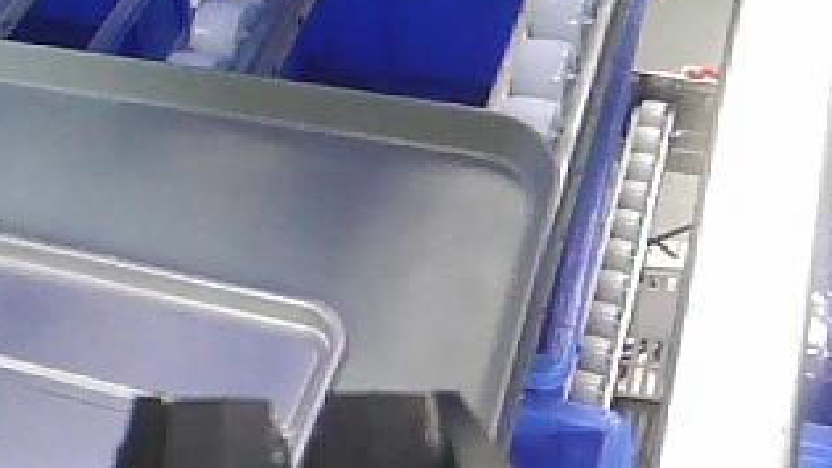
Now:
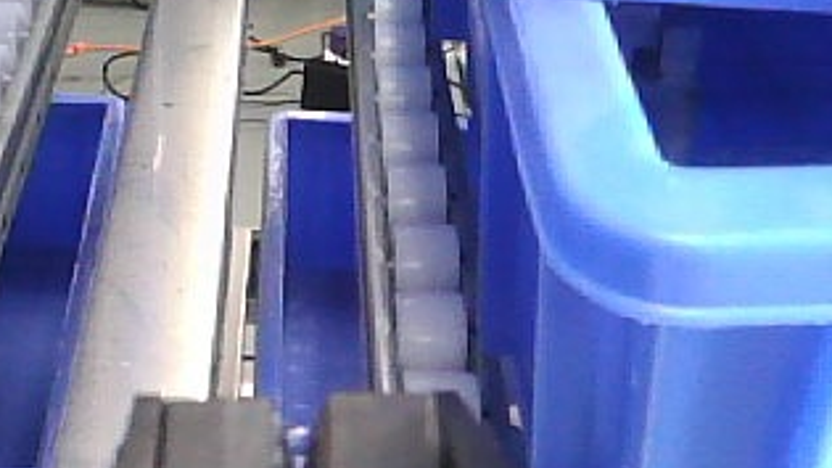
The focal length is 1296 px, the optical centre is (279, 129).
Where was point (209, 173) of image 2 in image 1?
[795, 256]
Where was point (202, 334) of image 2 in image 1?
out of view
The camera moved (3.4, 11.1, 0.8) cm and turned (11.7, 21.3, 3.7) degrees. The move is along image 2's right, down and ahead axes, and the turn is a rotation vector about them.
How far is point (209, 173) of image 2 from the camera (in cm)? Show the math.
Match in image 1: (795, 256)
Lens distortion: small
With the camera's turn undone = (795, 256) rotated by (-11.7, -21.3, -3.7) degrees = (312, 498)
Shift in y = 498 - 173 = 325 px
Pixels from centre = 498 - 129 = 369 px
Depth = (focal length × move down - pixels from centre × move ahead) / shift = (1296 × 11.1 - 369 × 0.8) / 325 = (14385.6 - 295.2) / 325 = 14090.4 / 325 = 43.4 cm
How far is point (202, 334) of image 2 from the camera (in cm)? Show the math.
Match in image 1: out of view, so can't triangulate
Estimated depth ≈ 36.1 cm
